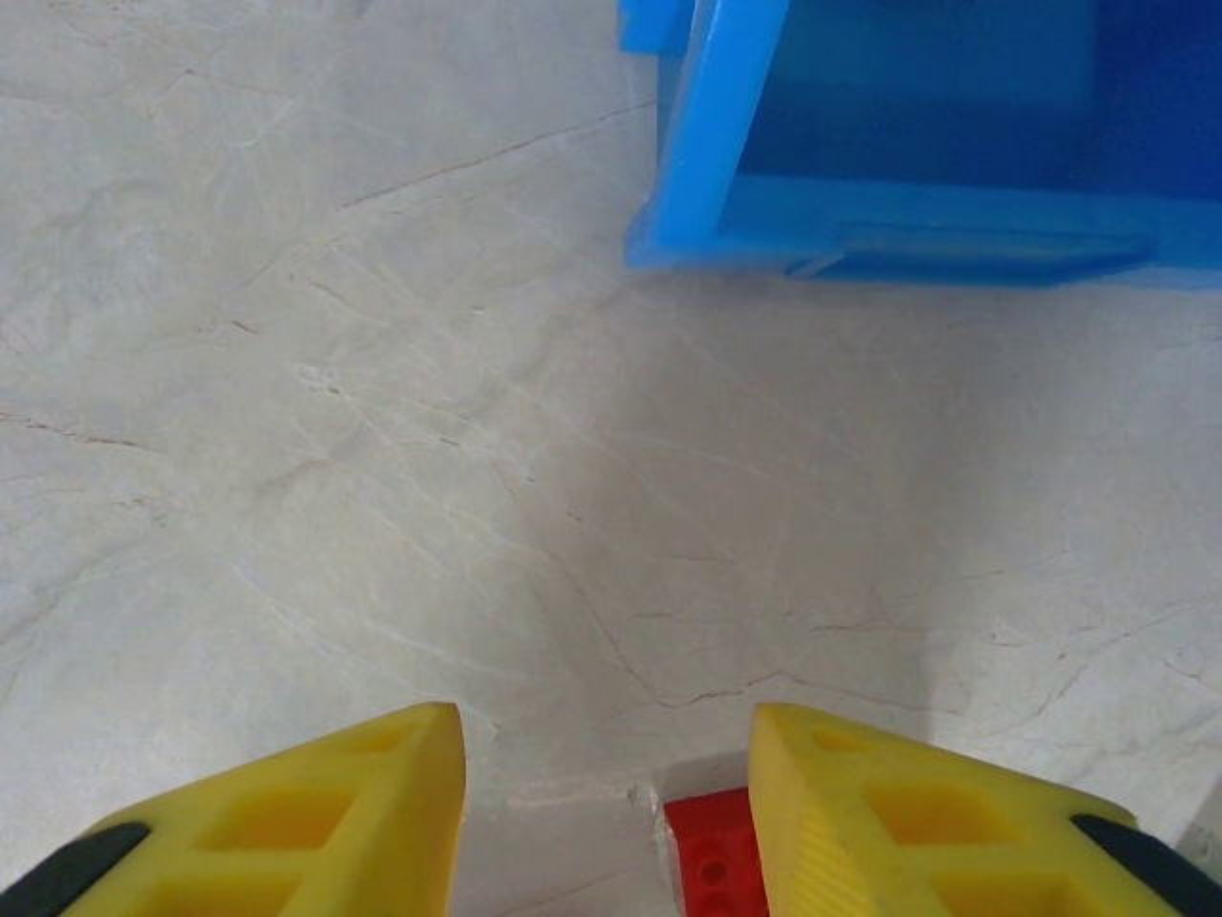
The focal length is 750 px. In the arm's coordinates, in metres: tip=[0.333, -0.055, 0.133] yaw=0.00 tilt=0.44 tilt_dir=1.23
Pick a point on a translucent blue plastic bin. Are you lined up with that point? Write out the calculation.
Translucent blue plastic bin: pixel (944, 142)
Where the gripper would land: (537, 574)
Gap right in the image ~ 0.115 m
Gap up in the image ~ 0.120 m
Image right, in the arm's axes = (cos(yaw), sin(yaw)) = (cos(0.00), sin(0.00)) = (1.000, 0.000)
Image up, in the arm's axes = (-sin(yaw), cos(yaw)) = (0.000, 1.000)
Move = gap right * image right + gap up * image up = 0.115 * (1.000, 0.000) + 0.120 * (0.000, 1.000) = (0.115, 0.120) m
New position = tip + move = (0.333, -0.055) + (0.115, 0.120) = (0.448, 0.065) m
Distance to move = sqrt(0.115**2 + 0.120**2) = 0.166 m
Lined up (within 0.02 m)? 0.166 >= 0.02, so no
